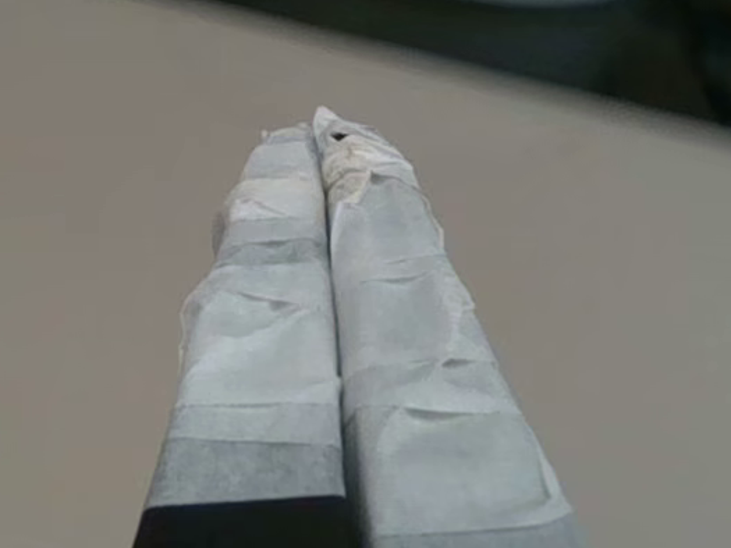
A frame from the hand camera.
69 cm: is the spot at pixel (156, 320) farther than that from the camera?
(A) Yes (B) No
B

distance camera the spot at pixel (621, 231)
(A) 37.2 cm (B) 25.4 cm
A

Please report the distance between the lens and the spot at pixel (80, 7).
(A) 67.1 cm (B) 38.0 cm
B

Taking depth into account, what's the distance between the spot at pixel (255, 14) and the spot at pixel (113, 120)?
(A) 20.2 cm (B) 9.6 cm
B

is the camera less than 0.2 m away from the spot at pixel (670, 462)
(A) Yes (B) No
B

